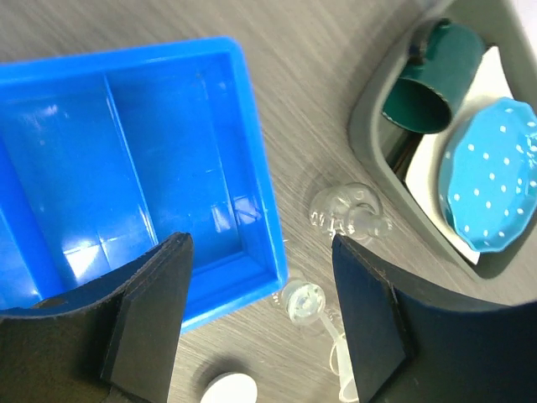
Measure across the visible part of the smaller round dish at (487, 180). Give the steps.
Real span ≈ 18.8 cm
Edge pixels: (487, 107), (487, 251)
Span in the image = 251 − 107 = 144 px
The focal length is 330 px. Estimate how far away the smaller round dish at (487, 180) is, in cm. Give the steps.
Depth = focal length × real span ÷ span in the image = 330 × 18.8 ÷ 144 = 43.1 cm
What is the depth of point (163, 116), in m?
0.296
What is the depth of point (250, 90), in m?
0.241
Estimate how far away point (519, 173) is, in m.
0.452
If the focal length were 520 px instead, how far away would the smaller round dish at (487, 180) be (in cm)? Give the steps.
Depth = focal length × real span ÷ span in the image = 520 × 18.8 ÷ 144 = 67.9 cm
